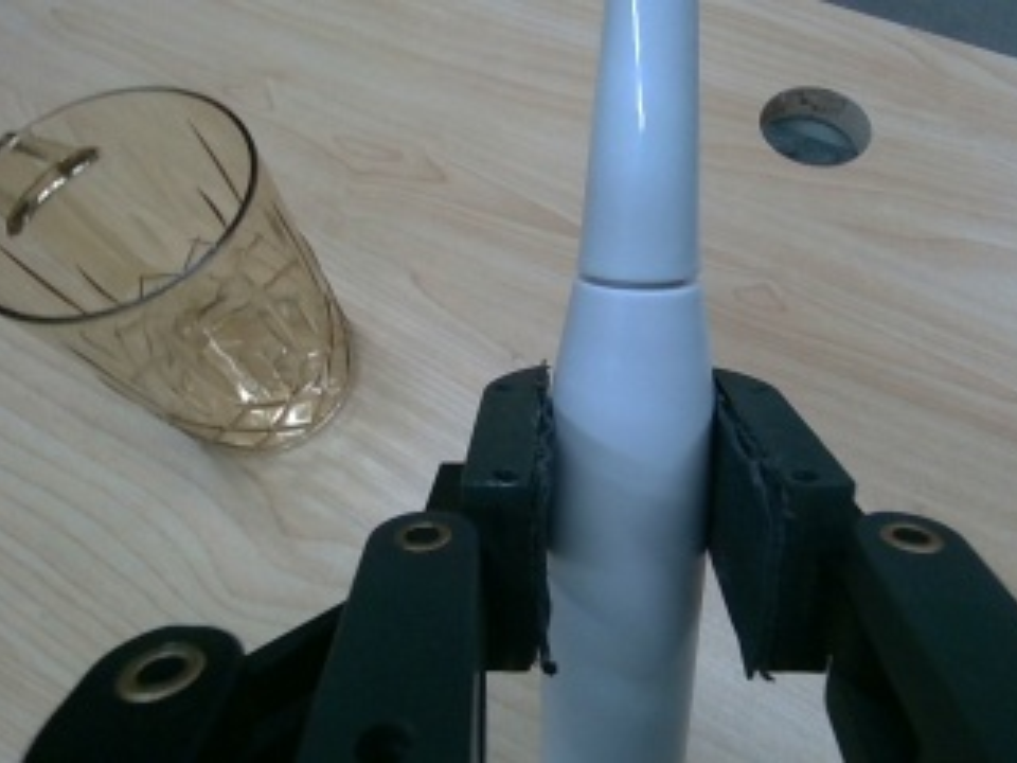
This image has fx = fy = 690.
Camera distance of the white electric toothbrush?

Around 86 mm.

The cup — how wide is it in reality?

I'd estimate 64 mm.

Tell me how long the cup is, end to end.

My estimate is 109 mm.

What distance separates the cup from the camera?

The depth is 227 mm.

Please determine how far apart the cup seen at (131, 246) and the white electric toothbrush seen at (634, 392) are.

Roughly 212 mm.

